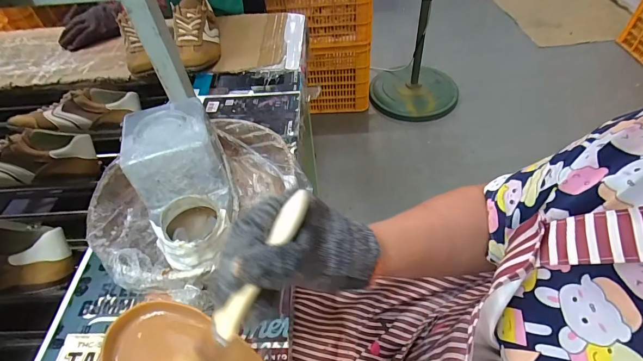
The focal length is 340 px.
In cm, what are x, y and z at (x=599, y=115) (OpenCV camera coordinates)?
(152.0, -35.6, 186.0)

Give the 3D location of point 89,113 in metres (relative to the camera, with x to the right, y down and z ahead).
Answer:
(-0.447, -0.128, 0.655)

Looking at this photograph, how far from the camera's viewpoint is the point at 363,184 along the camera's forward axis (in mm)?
1507

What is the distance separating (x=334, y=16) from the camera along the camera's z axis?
1.503m

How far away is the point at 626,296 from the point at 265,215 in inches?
8.05

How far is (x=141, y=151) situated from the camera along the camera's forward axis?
0.385 metres

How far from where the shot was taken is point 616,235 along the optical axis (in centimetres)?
17.8

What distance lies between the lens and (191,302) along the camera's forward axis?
14.37 inches

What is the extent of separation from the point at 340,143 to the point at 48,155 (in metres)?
1.263

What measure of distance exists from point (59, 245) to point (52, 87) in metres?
0.446

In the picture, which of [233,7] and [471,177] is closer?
[233,7]

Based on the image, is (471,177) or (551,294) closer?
(551,294)

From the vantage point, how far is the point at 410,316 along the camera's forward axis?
0.470 meters

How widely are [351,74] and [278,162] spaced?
1.382 meters

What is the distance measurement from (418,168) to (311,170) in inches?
20.35

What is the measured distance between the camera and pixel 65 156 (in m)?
0.570

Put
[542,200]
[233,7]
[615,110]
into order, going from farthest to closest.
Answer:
[615,110]
[233,7]
[542,200]

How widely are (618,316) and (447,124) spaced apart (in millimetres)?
1695

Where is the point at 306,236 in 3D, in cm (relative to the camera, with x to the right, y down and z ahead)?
(-1.0, 3.6, 22.1)

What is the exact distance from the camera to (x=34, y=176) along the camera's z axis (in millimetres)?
563

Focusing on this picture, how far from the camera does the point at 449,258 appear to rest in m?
0.324

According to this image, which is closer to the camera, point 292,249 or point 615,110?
point 292,249

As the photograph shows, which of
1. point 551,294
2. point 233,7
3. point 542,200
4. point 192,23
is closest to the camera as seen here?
point 551,294
